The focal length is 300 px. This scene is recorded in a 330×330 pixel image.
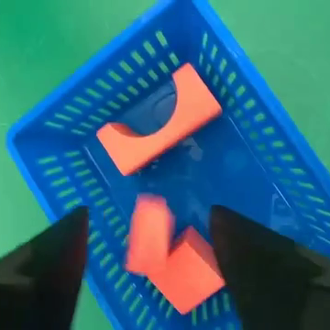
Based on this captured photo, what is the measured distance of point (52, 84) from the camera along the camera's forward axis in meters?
0.19

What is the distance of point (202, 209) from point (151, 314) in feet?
0.21

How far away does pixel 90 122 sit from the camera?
6.71 inches

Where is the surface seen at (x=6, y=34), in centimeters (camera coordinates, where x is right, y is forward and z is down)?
(-11.0, 19.2, -9.1)

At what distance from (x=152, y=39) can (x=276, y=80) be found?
73 millimetres

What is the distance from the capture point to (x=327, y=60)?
16.4 centimetres

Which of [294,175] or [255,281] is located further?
[294,175]

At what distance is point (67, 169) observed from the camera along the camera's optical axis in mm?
161

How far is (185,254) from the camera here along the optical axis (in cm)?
15.0

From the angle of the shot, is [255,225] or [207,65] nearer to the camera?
[255,225]

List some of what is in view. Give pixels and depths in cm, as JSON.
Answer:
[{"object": "blurred red block", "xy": [147, 238], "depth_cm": 14.8}]

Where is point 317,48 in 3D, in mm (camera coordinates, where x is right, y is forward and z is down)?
(76, 164, -59)

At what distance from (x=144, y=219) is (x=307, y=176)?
73 mm

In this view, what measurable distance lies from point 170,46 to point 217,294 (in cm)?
13.4

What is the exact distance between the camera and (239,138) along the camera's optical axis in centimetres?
17.6

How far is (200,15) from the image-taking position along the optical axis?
123mm

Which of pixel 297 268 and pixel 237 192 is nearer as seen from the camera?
pixel 297 268

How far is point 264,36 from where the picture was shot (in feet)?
0.55
